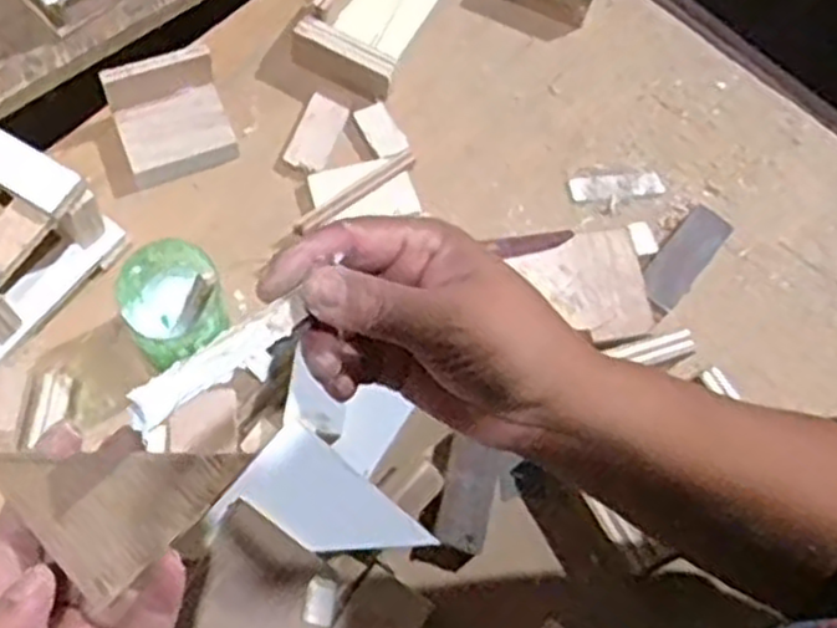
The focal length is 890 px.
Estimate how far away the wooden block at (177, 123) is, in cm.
58.2
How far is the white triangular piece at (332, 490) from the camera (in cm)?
47.3
